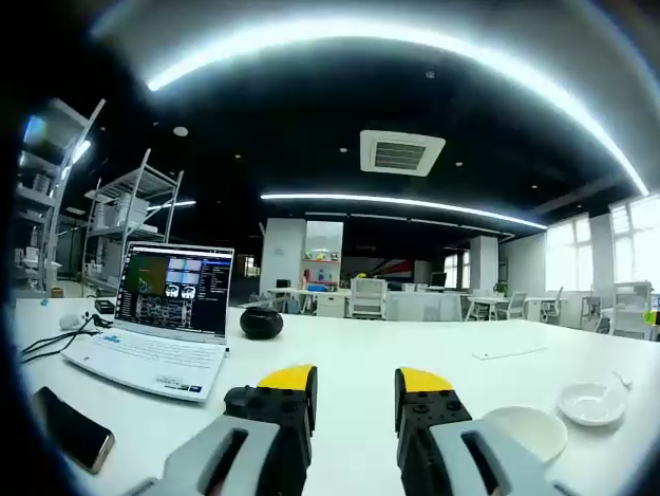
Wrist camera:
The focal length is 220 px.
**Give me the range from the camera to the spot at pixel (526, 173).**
7.1 feet

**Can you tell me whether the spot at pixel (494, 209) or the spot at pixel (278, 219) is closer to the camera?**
The spot at pixel (494, 209)

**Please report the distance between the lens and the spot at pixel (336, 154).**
9.3 feet

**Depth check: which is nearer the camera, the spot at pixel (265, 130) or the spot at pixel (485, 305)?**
The spot at pixel (265, 130)

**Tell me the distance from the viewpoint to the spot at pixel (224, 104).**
6.1 feet

